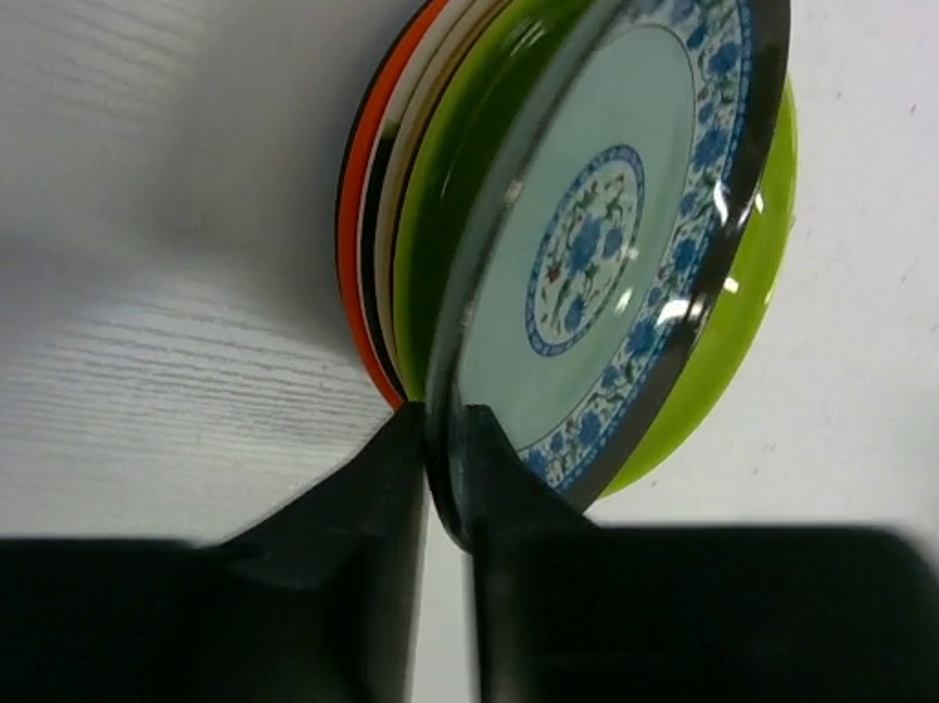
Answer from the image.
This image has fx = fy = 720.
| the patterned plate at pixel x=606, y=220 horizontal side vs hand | right |
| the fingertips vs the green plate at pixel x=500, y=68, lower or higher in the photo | lower |
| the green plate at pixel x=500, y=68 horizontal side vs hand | right |
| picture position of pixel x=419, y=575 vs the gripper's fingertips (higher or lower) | lower |
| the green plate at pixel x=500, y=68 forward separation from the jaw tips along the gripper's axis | 0.052 m |
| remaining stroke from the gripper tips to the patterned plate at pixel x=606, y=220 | 0.062 m |
